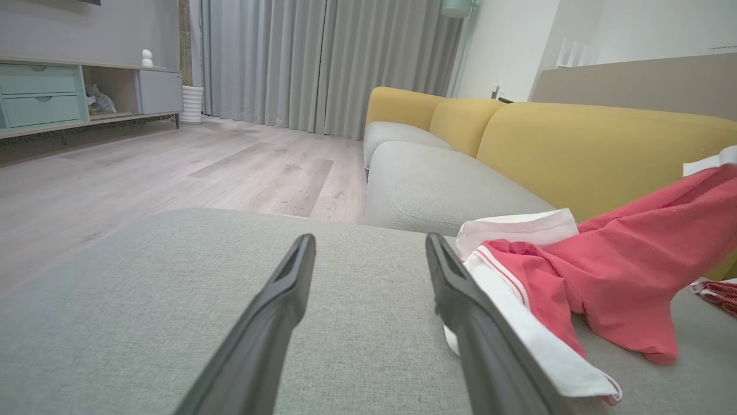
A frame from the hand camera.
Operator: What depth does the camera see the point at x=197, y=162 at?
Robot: Around 1.73 metres.
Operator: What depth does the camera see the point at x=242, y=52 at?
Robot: Around 3.21 metres.
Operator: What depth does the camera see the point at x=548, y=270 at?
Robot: Around 0.28 metres.
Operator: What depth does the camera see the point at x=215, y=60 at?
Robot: Around 3.23 metres.
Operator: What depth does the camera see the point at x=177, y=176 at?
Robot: Around 1.48 metres.
